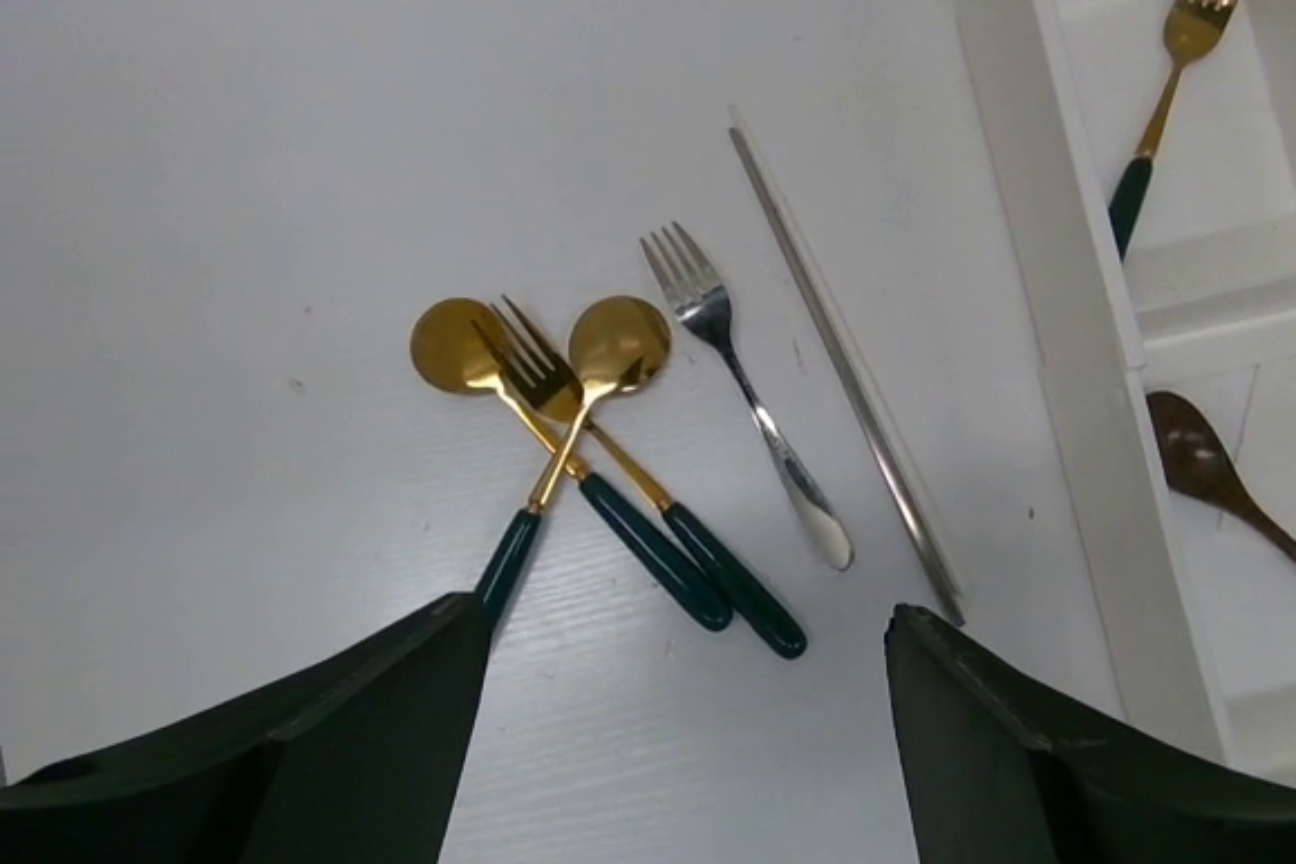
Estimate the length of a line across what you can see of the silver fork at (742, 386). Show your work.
Real span ≈ 16.0 cm
Edge pixels: (663, 228), (831, 564)
Span in pixels = √((831 − 663)² + (564 − 228)²) = 376 px
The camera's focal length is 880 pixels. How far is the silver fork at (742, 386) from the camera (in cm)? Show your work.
Depth = focal length × real span ÷ span in pixels = 880 × 16.0 ÷ 376 = 37.4 cm
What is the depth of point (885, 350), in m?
0.374
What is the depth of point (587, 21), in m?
0.382
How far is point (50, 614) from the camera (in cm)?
37.2
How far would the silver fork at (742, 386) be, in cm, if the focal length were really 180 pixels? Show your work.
Depth = focal length × real span ÷ span in pixels = 180 × 16.0 ÷ 376 = 7.7 cm
